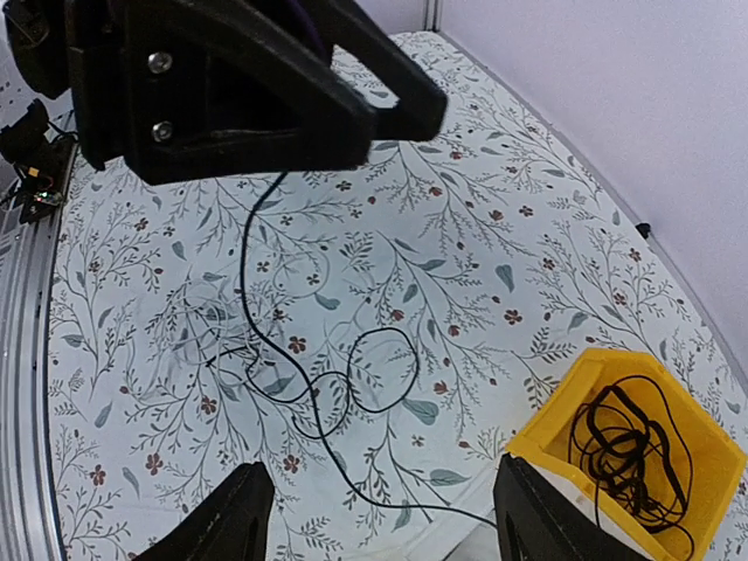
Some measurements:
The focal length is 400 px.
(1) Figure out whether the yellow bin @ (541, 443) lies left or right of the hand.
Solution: right
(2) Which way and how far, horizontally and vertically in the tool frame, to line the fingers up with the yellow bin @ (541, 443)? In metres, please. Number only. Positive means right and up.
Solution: [0.120, -0.131]
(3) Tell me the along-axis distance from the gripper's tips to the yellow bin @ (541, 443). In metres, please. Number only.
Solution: 0.118
